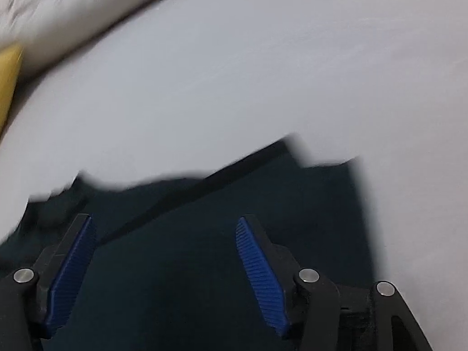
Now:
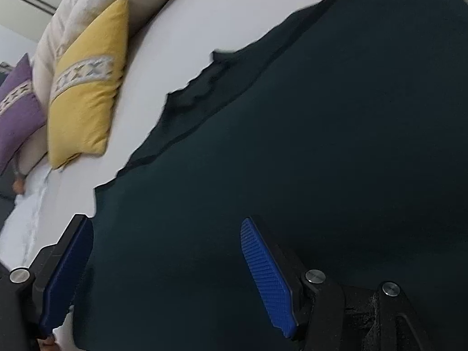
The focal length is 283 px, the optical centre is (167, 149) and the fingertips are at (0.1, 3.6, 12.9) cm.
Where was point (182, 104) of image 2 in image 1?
[41, 219]
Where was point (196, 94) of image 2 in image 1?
[54, 217]
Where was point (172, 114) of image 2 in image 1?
[30, 227]
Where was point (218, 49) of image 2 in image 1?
[85, 170]
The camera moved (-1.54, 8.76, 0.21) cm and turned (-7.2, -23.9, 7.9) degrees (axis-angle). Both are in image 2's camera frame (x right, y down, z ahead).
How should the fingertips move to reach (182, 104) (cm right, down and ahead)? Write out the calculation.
Same point in image 1: (41, 219)
Lens distortion: too large to triangulate
Depth by eye ≈ 24.7 cm
Right of the camera = (x − centre x) × depth ÷ focal length = (182 − 167) × 24.7 ÷ 283 = 1.3 cm
Down from the camera = (y − centre y) × depth ÷ focal length = (104 − 149) × 24.7 ÷ 283 = -3.9 cm
From the fingertips = (right, down, depth) − fingertips = (1.3, -3.9, 24.7) − (0.1, 3.6, 12.9) = (1.2, -7.5, 11.8) cm
Between the fingers? no
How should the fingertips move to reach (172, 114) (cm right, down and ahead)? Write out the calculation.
Same point in image 1: (30, 227)
Lens distortion: too large to triangulate
Depth by eye ≈ 25.7 cm
Right of the camera = (x − centre x) × depth ÷ focal length = (172 − 167) × 25.7 ÷ 283 = 0.5 cm
Down from the camera = (y − centre y) × depth ÷ focal length = (114 − 149) × 25.7 ÷ 283 = -3.2 cm
From the fingertips = (right, down, depth) − fingertips = (0.5, -3.2, 25.7) − (0.1, 3.6, 12.9) = (0.4, -6.8, 12.8) cm
Between the fingers? no
